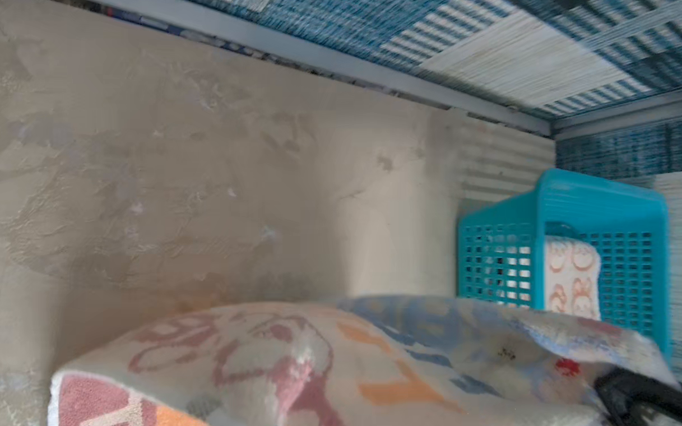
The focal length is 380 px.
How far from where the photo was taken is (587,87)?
23.40 inches

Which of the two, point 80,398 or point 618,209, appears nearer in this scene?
point 80,398

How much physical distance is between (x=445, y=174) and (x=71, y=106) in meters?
0.398

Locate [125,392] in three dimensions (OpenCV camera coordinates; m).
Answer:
(-0.151, 0.118, 0.233)

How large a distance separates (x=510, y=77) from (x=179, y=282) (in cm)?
47.3

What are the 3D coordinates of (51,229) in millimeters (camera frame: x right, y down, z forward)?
(-188, 9, 212)

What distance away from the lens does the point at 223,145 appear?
11.80 inches

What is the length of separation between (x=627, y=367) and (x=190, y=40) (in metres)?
0.330

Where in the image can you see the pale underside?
(414,425)

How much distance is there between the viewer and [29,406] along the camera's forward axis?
195 mm

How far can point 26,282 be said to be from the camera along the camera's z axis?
20.0 centimetres

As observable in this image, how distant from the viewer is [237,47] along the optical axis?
0.328 m

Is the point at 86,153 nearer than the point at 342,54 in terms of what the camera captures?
Yes

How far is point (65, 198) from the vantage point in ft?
0.719

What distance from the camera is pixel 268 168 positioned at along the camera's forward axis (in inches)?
12.81

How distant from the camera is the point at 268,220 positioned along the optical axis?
1.053 feet

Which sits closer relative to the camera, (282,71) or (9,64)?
(9,64)

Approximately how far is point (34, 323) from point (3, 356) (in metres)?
0.024
